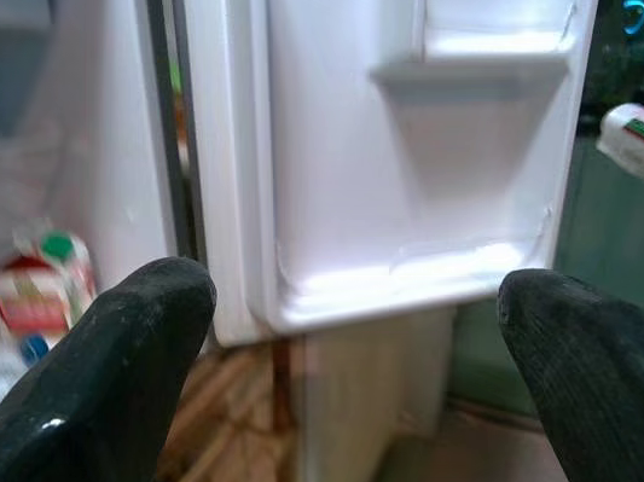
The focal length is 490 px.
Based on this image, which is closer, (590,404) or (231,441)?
(590,404)

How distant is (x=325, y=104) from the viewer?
436mm

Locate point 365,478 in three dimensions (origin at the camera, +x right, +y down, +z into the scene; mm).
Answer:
(80, 439, 912)

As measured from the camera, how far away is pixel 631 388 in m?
0.064

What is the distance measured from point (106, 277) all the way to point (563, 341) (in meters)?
0.504

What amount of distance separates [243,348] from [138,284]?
1.617 feet

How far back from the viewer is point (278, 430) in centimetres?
66.4

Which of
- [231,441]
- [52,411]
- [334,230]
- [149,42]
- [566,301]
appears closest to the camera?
[52,411]

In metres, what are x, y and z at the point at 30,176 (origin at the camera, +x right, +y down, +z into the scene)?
(-0.291, -0.064, 0.485)

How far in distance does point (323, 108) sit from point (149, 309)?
0.387 m

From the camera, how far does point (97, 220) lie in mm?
488

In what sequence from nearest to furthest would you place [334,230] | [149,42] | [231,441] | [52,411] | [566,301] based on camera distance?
[52,411]
[566,301]
[149,42]
[334,230]
[231,441]

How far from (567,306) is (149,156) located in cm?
41.6

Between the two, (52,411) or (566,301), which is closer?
(52,411)

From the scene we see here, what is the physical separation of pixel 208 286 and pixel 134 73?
0.377 meters

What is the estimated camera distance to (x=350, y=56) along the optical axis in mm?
423

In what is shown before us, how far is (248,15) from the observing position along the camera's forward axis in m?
0.361

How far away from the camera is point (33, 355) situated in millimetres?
422

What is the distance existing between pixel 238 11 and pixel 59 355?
35.4cm

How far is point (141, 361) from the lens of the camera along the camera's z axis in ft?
0.222

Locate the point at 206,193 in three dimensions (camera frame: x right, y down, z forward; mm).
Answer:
(-102, -41, 432)

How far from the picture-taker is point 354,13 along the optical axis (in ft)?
1.343

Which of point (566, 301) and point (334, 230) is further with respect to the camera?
point (334, 230)
